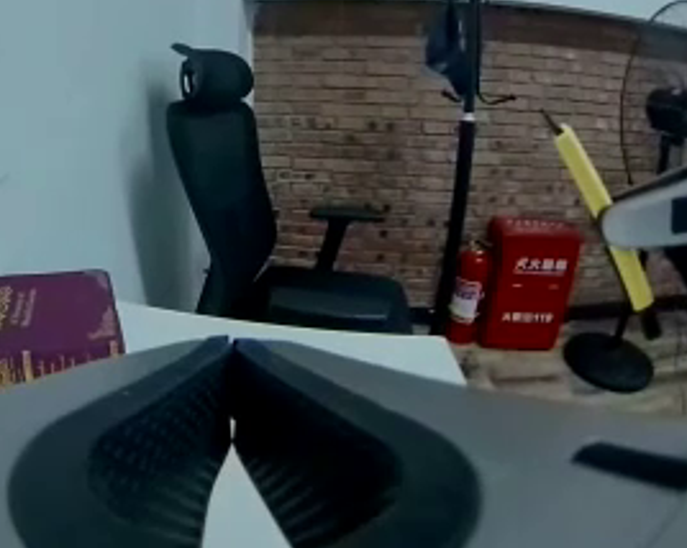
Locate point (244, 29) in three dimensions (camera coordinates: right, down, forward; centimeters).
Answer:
(-36.0, -97.1, 130.2)

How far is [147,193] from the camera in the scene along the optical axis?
956mm

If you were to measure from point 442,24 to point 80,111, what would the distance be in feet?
3.647

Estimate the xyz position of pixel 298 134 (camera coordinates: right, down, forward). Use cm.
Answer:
(-18.2, -60.8, 163.2)

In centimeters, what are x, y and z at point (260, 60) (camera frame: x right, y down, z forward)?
(-33.0, -91.7, 147.2)

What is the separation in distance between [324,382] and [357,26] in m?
1.714

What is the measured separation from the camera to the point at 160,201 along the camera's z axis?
3.450ft

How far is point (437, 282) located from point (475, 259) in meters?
0.275

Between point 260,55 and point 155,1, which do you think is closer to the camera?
point 155,1

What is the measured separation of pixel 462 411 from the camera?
85mm

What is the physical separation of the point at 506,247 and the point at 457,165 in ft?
1.842

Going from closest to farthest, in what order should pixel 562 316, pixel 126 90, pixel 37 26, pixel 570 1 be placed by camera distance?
pixel 37 26 → pixel 126 90 → pixel 570 1 → pixel 562 316

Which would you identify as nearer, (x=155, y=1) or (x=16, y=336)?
(x=16, y=336)

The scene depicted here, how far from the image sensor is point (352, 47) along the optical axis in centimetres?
148.0

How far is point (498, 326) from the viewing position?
1861mm

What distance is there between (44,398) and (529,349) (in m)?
2.098

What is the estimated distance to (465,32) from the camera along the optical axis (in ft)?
3.623

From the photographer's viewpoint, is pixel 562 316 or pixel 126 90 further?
pixel 562 316

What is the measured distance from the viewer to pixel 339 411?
80 mm

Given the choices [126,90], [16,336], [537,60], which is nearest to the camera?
[16,336]

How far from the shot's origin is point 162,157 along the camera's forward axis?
3.379ft

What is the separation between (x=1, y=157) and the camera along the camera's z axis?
0.401 metres

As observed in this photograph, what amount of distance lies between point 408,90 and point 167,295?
128.6cm
